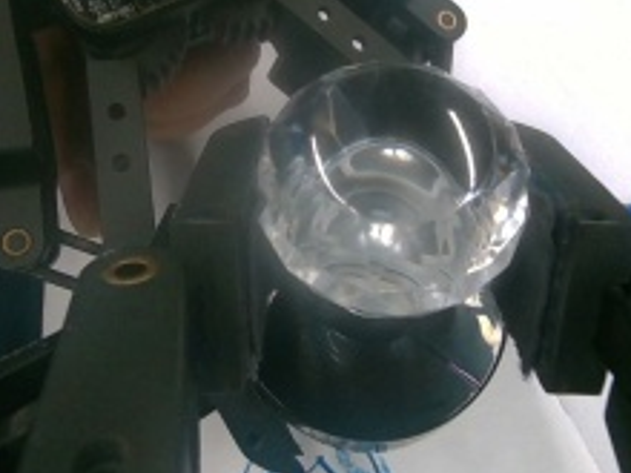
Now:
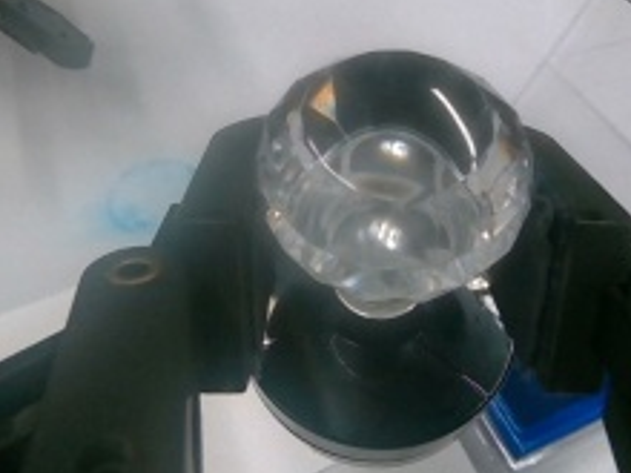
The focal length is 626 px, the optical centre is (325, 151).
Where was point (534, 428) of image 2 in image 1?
out of view
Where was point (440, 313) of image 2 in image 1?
moved
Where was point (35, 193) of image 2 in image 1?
hidden
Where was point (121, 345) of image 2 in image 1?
on the gripper
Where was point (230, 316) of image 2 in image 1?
on the gripper
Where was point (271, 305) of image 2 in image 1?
moved
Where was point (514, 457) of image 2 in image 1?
out of view
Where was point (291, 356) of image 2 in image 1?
on the gripper
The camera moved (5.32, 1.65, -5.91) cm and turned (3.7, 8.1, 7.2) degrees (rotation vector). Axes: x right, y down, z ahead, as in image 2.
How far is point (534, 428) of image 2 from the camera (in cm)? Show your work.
In image 1: out of view, so can't triangulate
Depth by eye ≈ 20.8 cm
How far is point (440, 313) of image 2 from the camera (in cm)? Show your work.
In image 1: it moved, so can't triangulate
Depth by eye ≈ 9.1 cm
